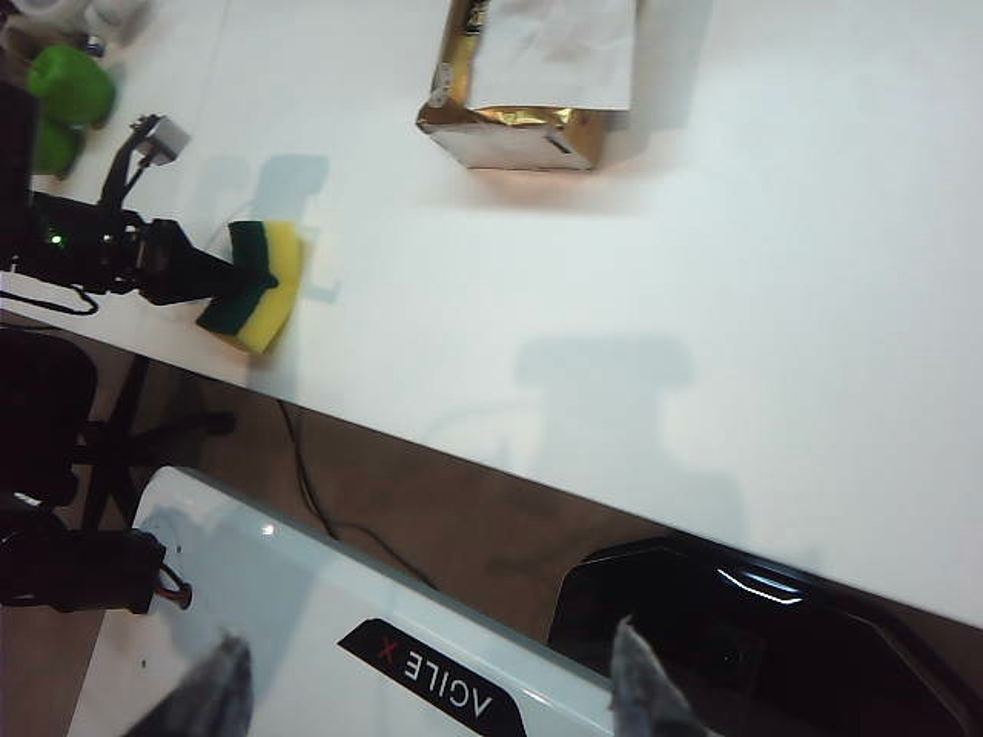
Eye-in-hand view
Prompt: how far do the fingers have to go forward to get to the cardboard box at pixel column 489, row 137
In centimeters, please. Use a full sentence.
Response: The along-axis distance from the fingertips to the cardboard box at pixel column 489, row 137 works out to 33.5 cm.

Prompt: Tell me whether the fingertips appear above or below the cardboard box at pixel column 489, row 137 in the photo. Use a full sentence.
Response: In the photo, the fingertips are below the cardboard box at pixel column 489, row 137.

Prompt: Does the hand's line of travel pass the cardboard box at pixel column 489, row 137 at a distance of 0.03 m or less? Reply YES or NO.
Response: YES

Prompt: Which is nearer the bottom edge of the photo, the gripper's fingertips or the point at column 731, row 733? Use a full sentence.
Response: The point at column 731, row 733 is nearer the bottom of the photo than the gripper's fingertips.

